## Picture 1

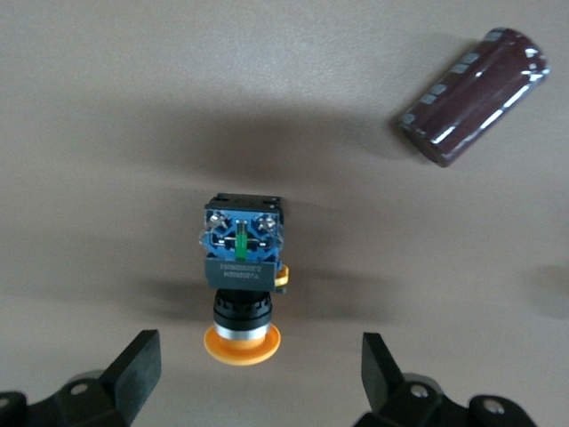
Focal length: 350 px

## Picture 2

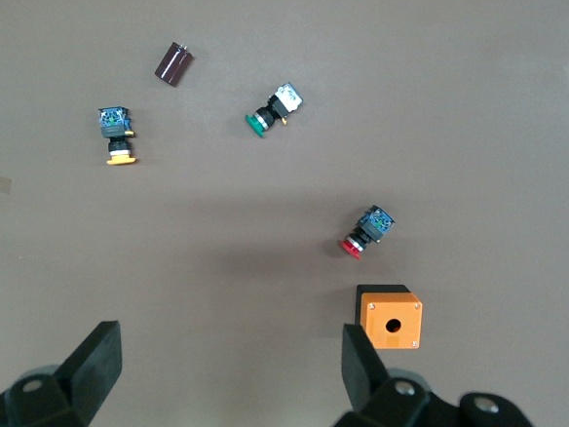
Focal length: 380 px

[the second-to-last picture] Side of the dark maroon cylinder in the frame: right.
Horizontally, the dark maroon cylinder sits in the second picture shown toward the left.
